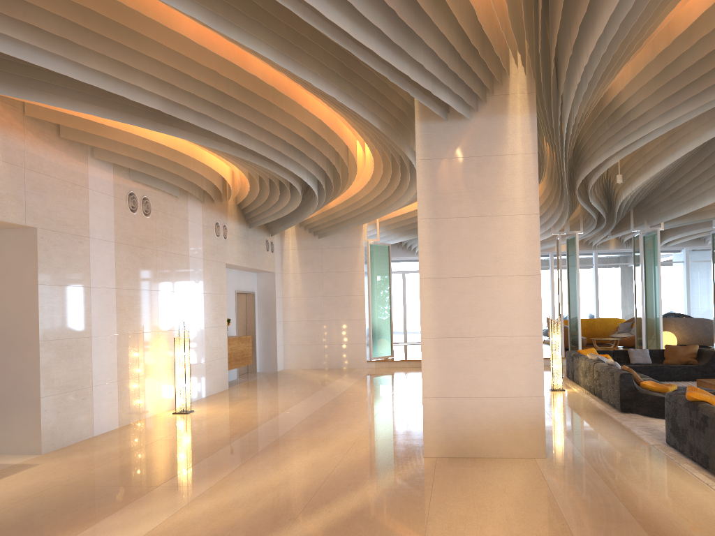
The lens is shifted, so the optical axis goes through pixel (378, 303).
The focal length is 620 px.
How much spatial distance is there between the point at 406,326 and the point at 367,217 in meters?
10.4

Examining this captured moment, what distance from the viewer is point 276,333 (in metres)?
16.3

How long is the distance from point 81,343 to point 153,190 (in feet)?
9.98

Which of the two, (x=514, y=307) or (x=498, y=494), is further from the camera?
(x=514, y=307)

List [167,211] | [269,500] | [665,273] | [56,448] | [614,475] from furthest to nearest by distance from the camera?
[665,273]
[167,211]
[56,448]
[614,475]
[269,500]

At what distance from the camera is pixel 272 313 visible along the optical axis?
16276 millimetres

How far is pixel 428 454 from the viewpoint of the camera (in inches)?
255

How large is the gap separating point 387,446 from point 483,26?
444cm

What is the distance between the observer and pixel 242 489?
5480mm

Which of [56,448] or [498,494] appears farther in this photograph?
[56,448]

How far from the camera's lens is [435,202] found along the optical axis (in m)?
6.48

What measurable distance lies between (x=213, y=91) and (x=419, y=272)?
2.77 meters

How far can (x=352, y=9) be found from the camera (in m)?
4.39

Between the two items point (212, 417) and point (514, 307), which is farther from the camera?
point (212, 417)

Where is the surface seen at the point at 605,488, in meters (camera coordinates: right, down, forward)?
(1.91, 1.56, 5.23)

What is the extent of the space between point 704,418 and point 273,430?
510 centimetres

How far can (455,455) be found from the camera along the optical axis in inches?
254

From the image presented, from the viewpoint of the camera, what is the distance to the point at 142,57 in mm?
5322

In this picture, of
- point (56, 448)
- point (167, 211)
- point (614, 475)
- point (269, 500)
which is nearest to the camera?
point (269, 500)

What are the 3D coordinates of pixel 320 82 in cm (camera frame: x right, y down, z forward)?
(-51, -194, 542)

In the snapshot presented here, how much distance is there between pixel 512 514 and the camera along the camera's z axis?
4657 mm

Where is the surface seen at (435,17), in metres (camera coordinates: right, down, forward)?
(0.43, -2.20, 4.76)

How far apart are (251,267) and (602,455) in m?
9.91
